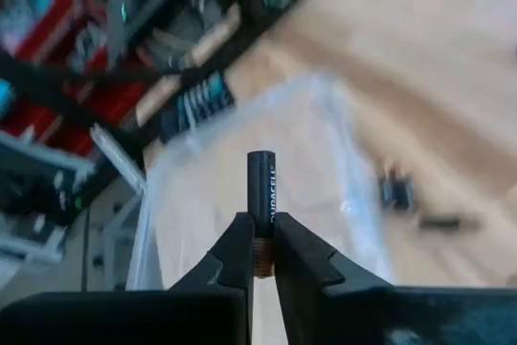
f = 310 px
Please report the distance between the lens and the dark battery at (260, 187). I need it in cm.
10

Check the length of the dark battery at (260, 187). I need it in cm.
3

